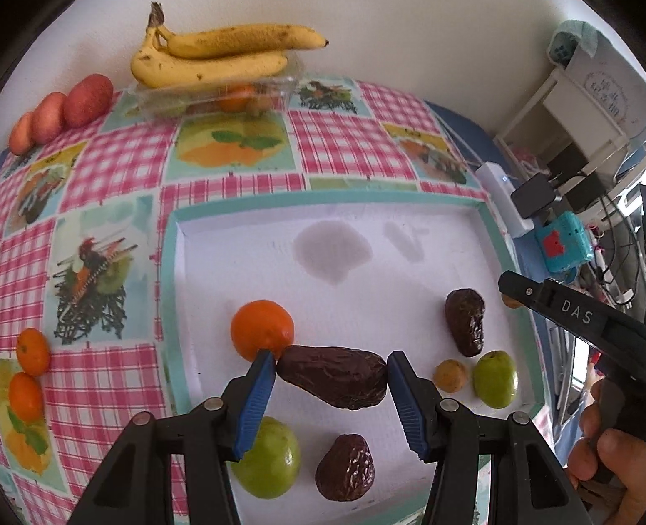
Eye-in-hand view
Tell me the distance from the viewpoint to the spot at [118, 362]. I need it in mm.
roughly 122 mm

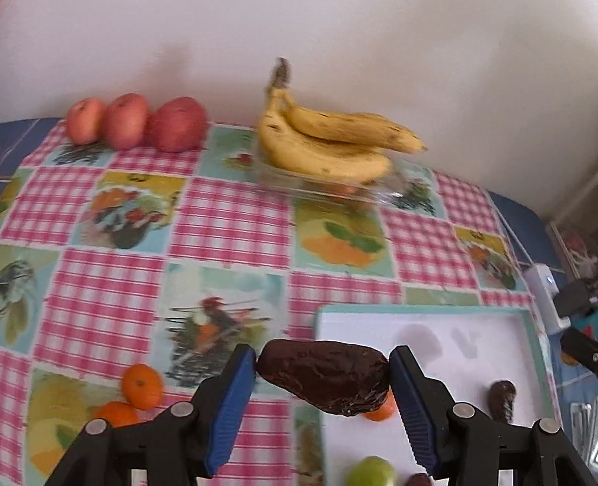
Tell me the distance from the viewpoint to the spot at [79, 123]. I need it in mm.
roughly 325 mm

